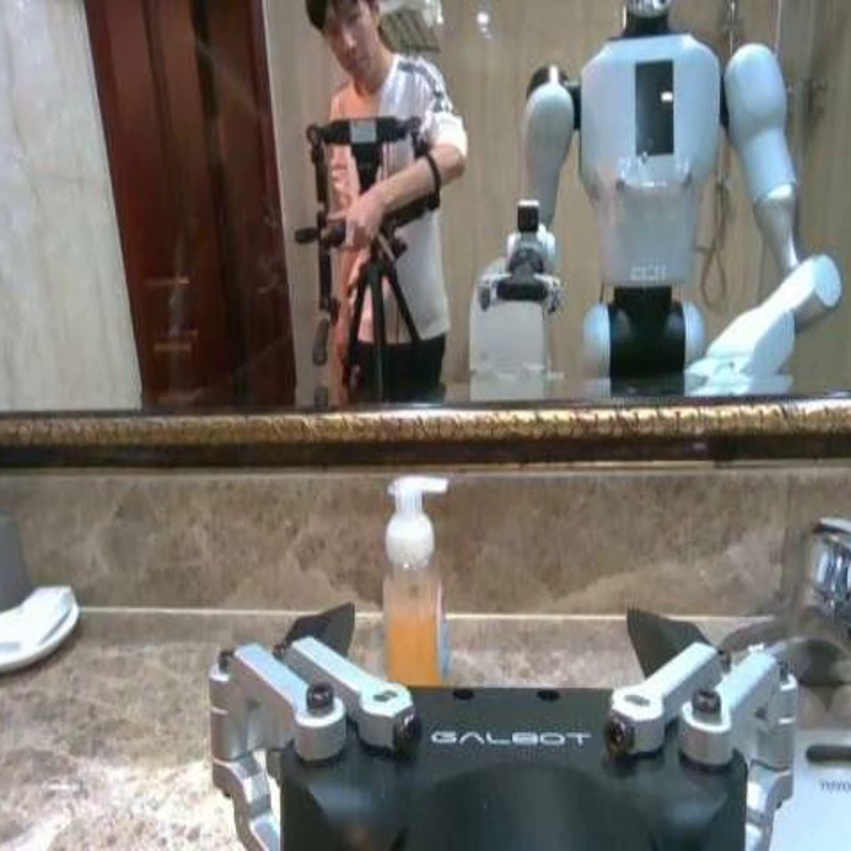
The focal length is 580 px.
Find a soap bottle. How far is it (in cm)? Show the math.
Position in the image: (413, 605)
Endpoints: (383, 581), (440, 580)
Size in pixels = sqrt((440 - 383)^2 + (581 - 580)^2) = 57 px
Actual size: about 4.8 cm
Distance = focal length * actual size / size in pixels = 580 * 4.8 / 57 = 48.8 cm
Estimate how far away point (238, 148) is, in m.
1.853
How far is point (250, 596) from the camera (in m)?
0.627
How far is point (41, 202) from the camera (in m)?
0.995
